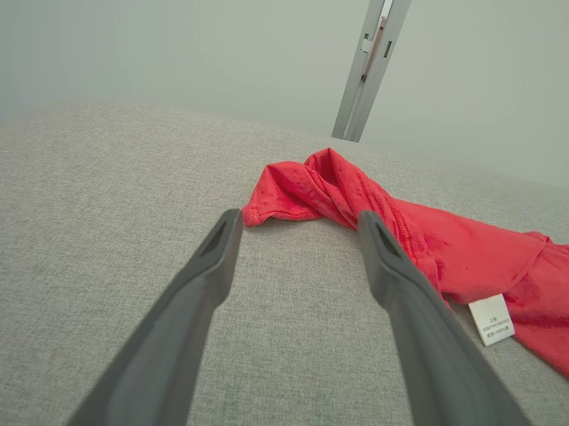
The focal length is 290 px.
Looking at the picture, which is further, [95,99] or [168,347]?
[95,99]

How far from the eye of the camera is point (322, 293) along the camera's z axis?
0.702 feet

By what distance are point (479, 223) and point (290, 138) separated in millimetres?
262

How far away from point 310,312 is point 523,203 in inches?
14.98

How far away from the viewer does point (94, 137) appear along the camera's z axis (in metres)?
0.326

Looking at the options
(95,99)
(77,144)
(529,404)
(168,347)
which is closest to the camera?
(168,347)

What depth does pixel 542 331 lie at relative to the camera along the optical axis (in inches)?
8.22

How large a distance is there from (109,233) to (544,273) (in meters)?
0.341

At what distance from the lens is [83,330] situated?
0.170 m

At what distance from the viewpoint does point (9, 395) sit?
0.472ft

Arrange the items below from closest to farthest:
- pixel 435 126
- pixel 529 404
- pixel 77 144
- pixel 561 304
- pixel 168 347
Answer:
pixel 168 347
pixel 529 404
pixel 561 304
pixel 77 144
pixel 435 126

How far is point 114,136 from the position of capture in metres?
0.334

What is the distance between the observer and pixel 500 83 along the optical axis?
683 mm

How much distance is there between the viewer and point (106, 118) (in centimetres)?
37.3

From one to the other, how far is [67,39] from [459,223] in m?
0.895

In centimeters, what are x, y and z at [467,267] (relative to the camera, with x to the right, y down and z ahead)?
(13.5, 4.1, 21.0)

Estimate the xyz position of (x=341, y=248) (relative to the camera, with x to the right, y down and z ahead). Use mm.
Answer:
(49, 30, 250)

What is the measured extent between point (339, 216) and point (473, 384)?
209mm

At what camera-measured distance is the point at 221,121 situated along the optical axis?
42.4cm

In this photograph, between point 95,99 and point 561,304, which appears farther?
point 95,99

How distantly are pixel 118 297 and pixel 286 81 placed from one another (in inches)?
25.99

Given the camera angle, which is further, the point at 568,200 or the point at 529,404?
the point at 568,200

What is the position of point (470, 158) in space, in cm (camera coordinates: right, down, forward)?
(53.6, -15.8, 80.8)
